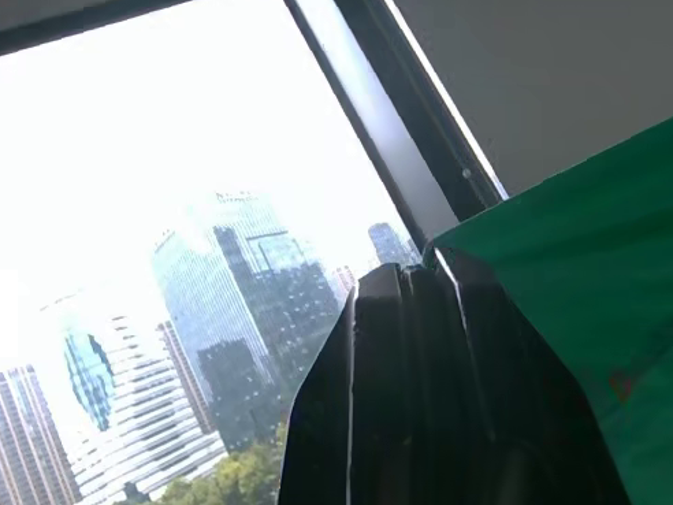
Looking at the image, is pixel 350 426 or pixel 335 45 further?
pixel 335 45

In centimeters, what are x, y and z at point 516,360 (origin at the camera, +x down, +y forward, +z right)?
(1.3, 6.6, 2.2)

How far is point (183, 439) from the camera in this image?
91.2 cm

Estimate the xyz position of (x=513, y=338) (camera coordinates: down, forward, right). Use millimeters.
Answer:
(11, 68, 23)

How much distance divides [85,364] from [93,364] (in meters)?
0.013

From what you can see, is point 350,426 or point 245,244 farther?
point 245,244

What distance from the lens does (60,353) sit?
36.02 inches

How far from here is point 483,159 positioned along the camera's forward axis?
36.74 inches

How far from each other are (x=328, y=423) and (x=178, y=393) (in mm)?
927

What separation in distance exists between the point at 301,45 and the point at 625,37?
599mm

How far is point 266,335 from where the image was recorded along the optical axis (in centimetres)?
95.6

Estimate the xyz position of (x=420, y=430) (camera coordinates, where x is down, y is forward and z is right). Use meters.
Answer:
(0.021, 0.062, 0.010)

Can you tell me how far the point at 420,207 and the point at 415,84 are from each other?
0.762 ft

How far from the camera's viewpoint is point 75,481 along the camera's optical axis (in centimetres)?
88.3

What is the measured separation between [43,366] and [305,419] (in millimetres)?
982

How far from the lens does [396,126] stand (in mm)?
989

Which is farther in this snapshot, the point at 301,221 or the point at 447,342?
the point at 301,221

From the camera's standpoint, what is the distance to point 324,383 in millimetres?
68

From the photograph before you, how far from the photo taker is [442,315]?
0.252 feet

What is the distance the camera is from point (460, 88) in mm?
949
